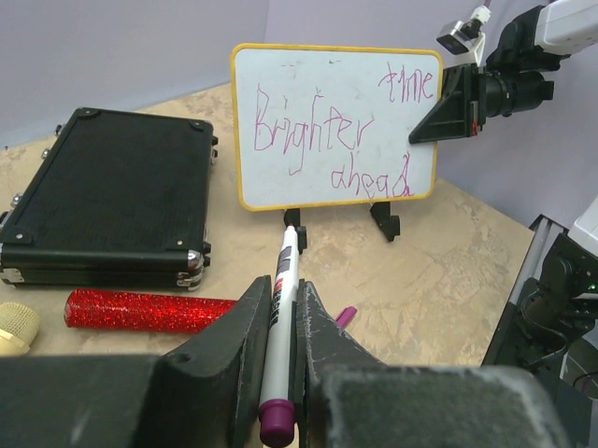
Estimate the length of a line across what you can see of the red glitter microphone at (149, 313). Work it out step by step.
True span ≈ 3.7 cm
Edges: (148, 330), (151, 294)
Span in the image = √((151 - 148)² + (330 - 294)²) = 36 px
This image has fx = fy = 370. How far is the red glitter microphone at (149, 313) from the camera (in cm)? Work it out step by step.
Distance from the camera = focal length · true span / span in the image = 370 · 3.7 / 36 = 38.0 cm
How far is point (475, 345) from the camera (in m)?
0.465
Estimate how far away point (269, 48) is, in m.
0.441
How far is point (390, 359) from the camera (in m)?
0.075
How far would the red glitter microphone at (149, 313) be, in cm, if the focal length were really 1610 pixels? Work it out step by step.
Distance from the camera = focal length · true span / span in the image = 1610 · 3.7 / 36 = 165.5 cm
